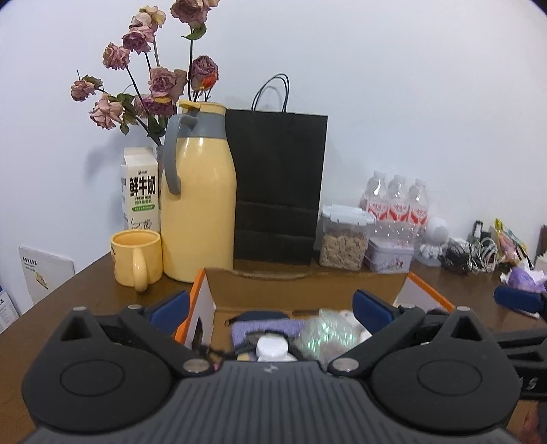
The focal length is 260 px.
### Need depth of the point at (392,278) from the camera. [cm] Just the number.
37.1

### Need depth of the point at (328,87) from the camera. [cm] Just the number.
56.4

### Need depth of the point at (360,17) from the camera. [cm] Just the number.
49.4

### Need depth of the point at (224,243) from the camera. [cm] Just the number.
44.9

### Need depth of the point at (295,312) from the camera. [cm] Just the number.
36.7

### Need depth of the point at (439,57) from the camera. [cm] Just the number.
50.6

